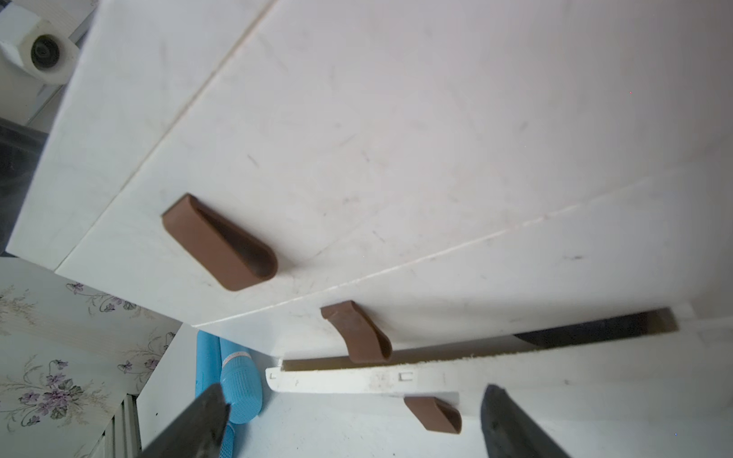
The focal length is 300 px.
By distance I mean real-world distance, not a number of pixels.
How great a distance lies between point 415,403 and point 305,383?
7.8 centimetres

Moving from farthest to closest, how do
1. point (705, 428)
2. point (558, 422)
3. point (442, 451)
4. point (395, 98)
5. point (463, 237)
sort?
1. point (442, 451)
2. point (558, 422)
3. point (705, 428)
4. point (463, 237)
5. point (395, 98)

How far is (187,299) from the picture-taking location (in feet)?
0.548

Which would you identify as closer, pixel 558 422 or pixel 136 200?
pixel 136 200

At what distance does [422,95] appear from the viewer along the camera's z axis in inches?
2.45

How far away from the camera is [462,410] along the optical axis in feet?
0.615

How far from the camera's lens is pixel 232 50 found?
0.198 feet

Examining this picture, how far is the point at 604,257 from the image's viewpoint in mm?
91

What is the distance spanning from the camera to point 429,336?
15.7 centimetres

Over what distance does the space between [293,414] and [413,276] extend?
0.854 ft

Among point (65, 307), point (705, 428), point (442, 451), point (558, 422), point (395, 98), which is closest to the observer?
point (395, 98)

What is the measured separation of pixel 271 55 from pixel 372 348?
0.395 feet

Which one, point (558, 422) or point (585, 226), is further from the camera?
point (558, 422)

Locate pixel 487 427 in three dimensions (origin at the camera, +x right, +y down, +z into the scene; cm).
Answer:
(3.5, 5.4, 9.0)

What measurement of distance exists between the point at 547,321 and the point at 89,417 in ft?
2.649

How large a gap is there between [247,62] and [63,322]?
0.732 m

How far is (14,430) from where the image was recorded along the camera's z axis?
490 mm

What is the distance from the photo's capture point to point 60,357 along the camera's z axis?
52.4 centimetres

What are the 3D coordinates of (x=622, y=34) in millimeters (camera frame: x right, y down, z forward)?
(41, -29, 51)

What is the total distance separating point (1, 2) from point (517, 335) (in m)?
0.332

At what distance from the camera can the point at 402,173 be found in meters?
0.079

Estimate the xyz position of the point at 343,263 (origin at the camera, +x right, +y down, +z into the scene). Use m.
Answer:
(-0.009, 0.013, 0.117)
